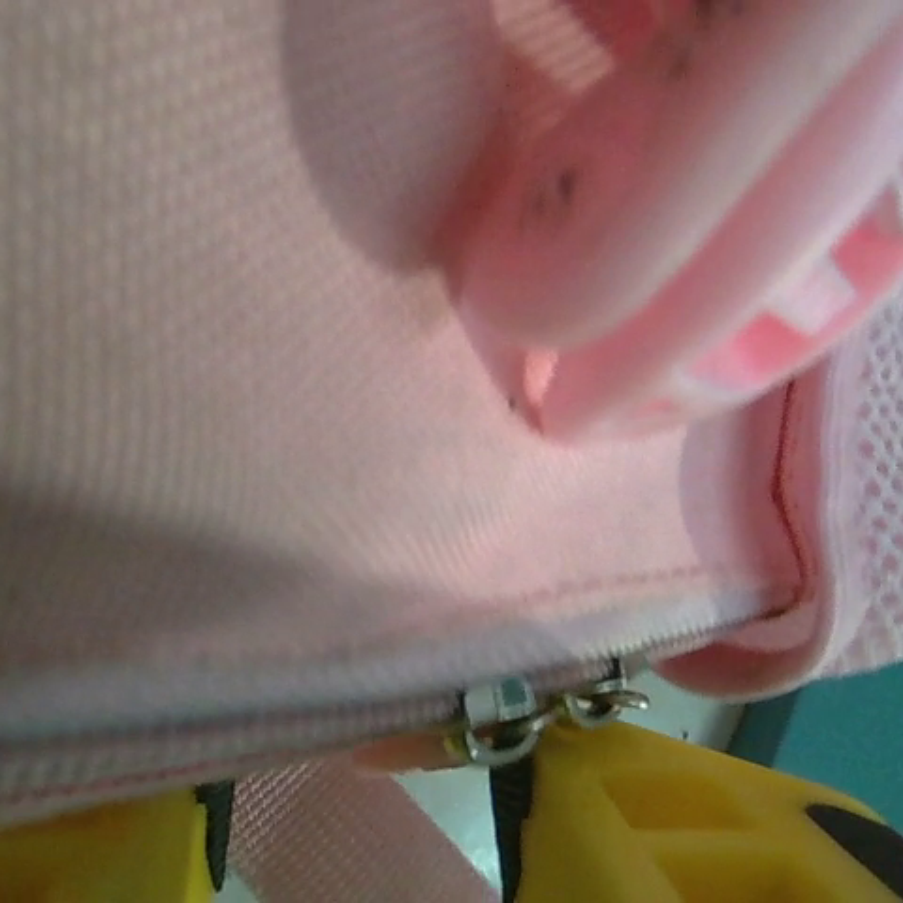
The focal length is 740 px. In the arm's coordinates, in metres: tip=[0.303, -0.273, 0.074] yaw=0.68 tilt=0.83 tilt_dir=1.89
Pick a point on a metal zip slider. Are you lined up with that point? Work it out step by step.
Metal zip slider: at (510, 712)
Where the gripper would land if lowered straight down: (362, 727)
Offset right in the picture ≈ 0.007 m
Offset up in the picture ≈ 0.002 m
Picture right, in the arm's axes = (cos(yaw), sin(yaw)) = (cos(0.68), sin(0.68)) = (0.778, 0.629)
Picture up, in the arm's axes = (-sin(yaw), cos(yaw)) = (-0.629, 0.778)
Move = offset right * picture right + offset up * picture up = 0.007 * (0.778, 0.629) + 0.002 * (-0.629, 0.778) = (0.004, 0.006) m
New position = tip + move = (0.303, -0.273) + (0.004, 0.006) = (0.307, -0.267) m
Length of the move = sqrt(0.004^2 + 0.006^2) = 0.007 m
Lined up (within 0.02 m)? 0.007 < 0.02, so yes
